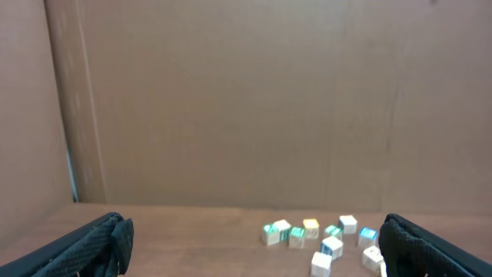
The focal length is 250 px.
To bring the fingertips to the white cube at pixel (321, 258), the gripper must move 5.4 inches to the right, 12.7 inches down and 9.4 inches forward.
